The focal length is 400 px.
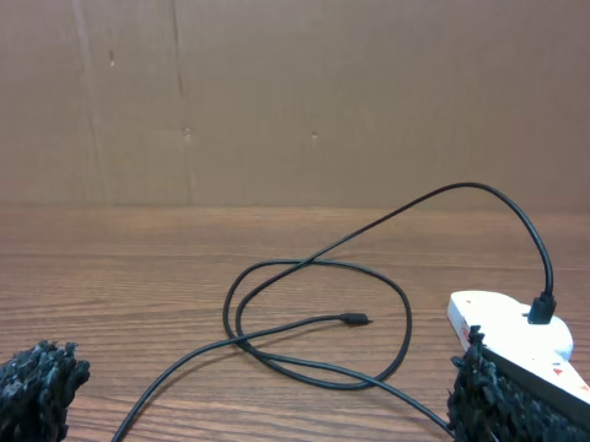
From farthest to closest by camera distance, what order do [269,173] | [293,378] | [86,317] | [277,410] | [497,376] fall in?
[269,173], [86,317], [293,378], [277,410], [497,376]

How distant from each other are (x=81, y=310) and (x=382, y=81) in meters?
0.477

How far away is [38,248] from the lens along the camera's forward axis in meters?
0.511

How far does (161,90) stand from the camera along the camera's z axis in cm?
57.1

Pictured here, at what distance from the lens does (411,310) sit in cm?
41.4

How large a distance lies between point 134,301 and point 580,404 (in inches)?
16.18

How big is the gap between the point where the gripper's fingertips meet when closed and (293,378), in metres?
0.250

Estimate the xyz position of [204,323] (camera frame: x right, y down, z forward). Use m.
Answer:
(-0.088, 0.100, 0.383)

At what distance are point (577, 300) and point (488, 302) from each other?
0.131 m

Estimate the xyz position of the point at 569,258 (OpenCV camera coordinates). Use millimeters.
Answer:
(340, 47, 516)

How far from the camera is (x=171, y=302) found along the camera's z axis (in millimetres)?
412

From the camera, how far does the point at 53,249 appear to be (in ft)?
1.667

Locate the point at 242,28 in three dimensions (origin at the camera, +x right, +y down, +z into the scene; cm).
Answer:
(-7.2, -26.3, 53.8)

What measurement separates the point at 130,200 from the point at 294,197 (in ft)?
0.885

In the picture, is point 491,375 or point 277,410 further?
point 277,410

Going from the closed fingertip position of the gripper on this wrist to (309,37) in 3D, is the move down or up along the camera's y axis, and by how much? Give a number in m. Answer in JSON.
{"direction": "up", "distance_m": 0.284}

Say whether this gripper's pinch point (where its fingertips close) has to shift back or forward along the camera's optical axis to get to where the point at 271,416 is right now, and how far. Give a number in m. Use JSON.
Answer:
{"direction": "forward", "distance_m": 0.198}

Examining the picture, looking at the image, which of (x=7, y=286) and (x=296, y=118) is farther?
(x=296, y=118)

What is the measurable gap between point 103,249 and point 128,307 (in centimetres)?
14.4

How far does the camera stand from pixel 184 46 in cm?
54.6

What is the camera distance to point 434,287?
0.449m

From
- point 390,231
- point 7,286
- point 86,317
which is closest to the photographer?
point 86,317

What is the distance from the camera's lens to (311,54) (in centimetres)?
55.0

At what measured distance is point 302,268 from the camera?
0.476 m

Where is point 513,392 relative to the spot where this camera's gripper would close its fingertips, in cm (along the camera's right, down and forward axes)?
(4.8, -0.2, -1.7)

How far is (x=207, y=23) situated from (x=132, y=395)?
46.8 cm
